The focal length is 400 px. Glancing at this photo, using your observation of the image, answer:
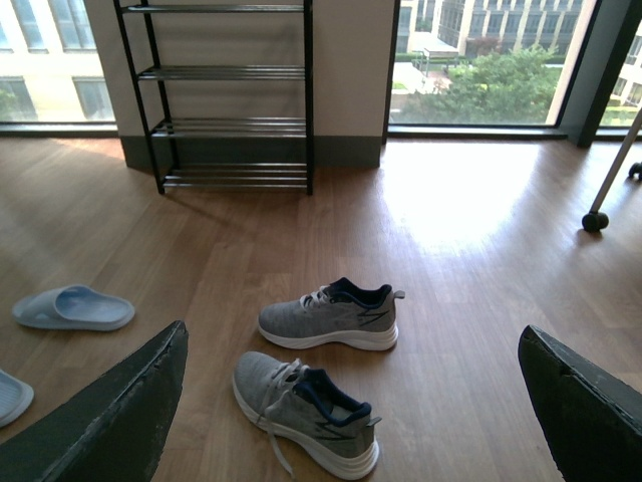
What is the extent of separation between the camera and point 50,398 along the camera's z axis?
0.67m

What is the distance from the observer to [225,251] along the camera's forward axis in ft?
3.46

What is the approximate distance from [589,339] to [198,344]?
772 millimetres

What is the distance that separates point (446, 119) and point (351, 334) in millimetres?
1412

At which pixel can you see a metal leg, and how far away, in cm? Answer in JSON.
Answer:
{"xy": [595, 221], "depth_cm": 112.9}

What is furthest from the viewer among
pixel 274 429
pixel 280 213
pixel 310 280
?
pixel 280 213

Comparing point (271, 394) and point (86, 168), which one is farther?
point (86, 168)

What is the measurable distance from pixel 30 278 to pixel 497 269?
1.13 m

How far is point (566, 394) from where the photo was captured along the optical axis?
0.267 feet

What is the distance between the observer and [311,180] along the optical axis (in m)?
1.37

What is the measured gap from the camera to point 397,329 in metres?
0.80

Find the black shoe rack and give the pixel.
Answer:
(229, 95)

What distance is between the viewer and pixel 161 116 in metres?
1.40

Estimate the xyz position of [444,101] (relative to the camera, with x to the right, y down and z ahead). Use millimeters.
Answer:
(553, -644, 1782)

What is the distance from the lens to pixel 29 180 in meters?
1.46

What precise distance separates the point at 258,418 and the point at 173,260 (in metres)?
0.55

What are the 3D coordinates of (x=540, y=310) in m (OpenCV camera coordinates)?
(0.474, 0.141, 0.860)

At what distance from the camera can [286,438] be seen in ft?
1.98

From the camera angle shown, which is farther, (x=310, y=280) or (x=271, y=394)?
(x=310, y=280)
